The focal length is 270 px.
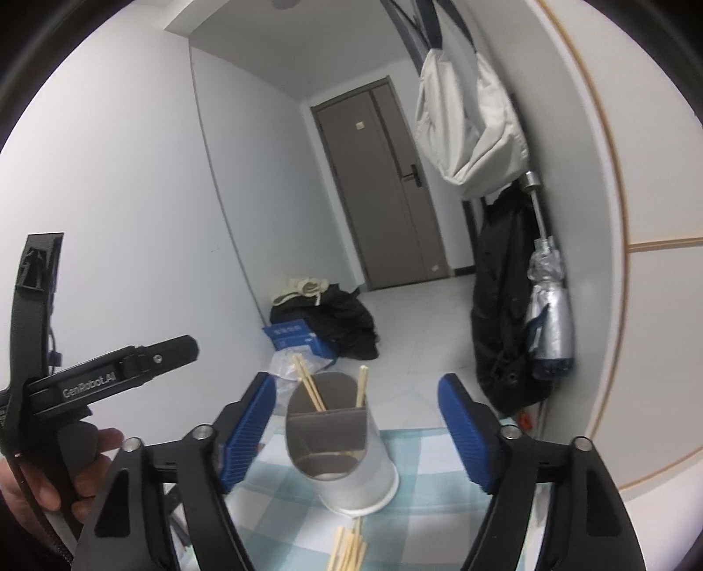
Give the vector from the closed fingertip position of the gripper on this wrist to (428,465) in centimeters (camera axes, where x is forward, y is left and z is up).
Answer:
(20.6, -10.0, -19.8)

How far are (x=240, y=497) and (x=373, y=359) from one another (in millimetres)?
1212

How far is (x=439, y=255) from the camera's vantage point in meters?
2.432

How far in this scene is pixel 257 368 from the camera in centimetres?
136.9

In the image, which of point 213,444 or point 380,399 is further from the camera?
point 380,399

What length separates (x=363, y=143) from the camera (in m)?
2.219

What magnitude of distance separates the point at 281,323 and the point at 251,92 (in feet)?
5.897

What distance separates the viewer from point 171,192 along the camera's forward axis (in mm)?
970

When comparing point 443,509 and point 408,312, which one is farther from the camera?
point 408,312

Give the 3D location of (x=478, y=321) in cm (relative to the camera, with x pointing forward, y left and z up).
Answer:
(46.9, -22.4, -3.3)

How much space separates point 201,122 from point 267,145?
0.628 metres

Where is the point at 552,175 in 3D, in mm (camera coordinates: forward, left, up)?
(297, -293, 193)

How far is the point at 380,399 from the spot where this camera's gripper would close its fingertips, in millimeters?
1105

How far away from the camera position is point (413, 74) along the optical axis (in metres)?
1.757

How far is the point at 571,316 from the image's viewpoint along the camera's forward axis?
33.8 centimetres

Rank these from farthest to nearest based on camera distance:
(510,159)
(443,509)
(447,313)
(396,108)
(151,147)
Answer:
(396,108) → (447,313) → (151,147) → (510,159) → (443,509)

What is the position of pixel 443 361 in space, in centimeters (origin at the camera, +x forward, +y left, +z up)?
(128.3, -42.6, -28.8)

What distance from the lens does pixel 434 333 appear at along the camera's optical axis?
157.8 centimetres

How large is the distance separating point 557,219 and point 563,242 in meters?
0.039

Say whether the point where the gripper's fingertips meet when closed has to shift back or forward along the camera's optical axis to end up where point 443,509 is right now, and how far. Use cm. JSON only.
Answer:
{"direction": "forward", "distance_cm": 12.6}

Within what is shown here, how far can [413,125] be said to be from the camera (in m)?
1.992

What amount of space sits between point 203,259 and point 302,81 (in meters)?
2.261

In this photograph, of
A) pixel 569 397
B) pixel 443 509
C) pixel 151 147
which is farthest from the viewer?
pixel 151 147

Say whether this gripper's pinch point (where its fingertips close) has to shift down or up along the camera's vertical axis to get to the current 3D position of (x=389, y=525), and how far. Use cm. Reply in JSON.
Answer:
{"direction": "down", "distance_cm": 24.3}

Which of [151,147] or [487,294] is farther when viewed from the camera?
[151,147]

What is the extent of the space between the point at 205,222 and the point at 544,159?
1378 mm

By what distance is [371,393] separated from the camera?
4.020ft
